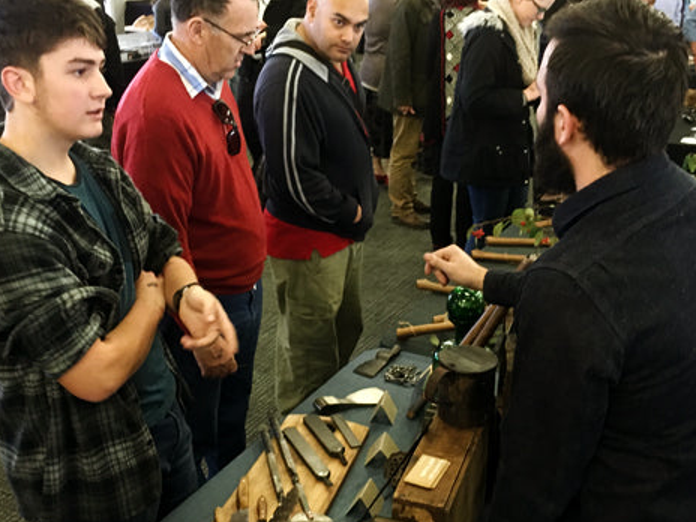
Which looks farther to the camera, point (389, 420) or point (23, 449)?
point (389, 420)

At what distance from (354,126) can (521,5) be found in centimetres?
110

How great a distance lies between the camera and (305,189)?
222cm

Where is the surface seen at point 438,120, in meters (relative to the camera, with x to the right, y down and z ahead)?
(0.48, -0.74, 3.96)

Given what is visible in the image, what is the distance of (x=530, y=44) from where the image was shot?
10.2ft

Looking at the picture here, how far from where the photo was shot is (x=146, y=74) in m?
1.87

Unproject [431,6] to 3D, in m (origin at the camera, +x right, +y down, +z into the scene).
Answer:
(0.48, -1.45, 4.31)

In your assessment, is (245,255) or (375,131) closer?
(245,255)

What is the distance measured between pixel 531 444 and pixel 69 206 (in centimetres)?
80

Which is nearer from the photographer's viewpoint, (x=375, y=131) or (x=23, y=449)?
(x=23, y=449)

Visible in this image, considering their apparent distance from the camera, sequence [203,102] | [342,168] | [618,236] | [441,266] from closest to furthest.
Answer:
1. [618,236]
2. [441,266]
3. [203,102]
4. [342,168]

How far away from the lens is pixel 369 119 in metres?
5.53

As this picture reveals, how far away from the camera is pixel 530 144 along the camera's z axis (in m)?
3.25

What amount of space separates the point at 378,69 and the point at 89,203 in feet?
13.5

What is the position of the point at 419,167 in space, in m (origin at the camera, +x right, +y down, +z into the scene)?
(0.53, -0.70, 5.61)

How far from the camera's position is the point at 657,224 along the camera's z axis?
0.97 m

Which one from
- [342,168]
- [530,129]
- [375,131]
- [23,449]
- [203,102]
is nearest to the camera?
[23,449]

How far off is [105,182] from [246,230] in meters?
0.66

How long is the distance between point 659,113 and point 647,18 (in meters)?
0.13

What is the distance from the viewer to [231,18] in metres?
1.88

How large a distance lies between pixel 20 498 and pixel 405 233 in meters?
3.68

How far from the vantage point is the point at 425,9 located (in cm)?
429

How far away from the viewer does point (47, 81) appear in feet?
3.97
